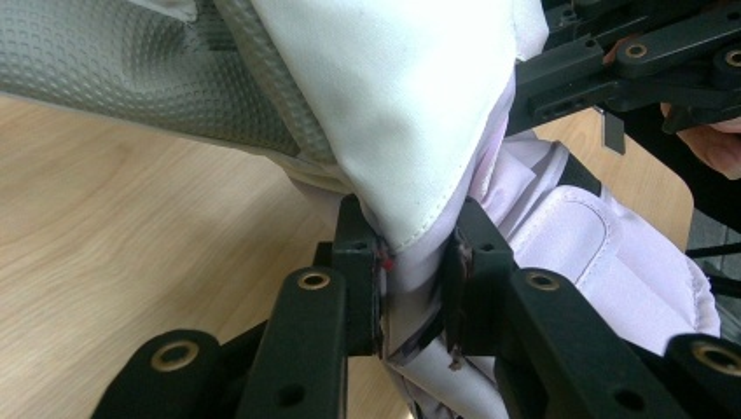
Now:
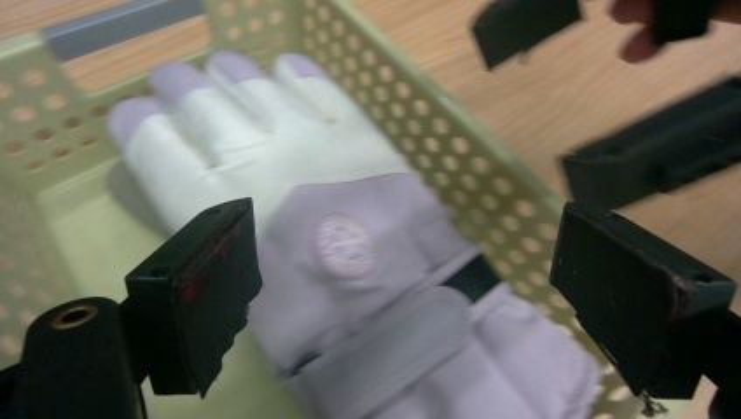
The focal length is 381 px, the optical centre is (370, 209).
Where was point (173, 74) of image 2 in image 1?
out of view
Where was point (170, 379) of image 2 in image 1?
on the gripper
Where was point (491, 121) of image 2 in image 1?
out of view
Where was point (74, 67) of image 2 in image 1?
out of view
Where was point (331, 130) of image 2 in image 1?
out of view
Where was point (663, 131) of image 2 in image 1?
moved
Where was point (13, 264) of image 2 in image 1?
out of view
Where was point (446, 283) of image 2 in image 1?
moved
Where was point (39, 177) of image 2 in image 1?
out of view
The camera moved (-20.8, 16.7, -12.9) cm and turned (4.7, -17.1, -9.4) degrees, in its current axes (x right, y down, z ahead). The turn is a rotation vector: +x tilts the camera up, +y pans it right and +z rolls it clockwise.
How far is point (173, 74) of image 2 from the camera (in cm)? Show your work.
Match in image 1: out of view, so can't triangulate
Depth ~ 19.2 cm
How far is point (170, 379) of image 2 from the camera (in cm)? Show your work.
Match in image 1: it moves with the camera, so can't triangulate
Depth ~ 6.7 cm
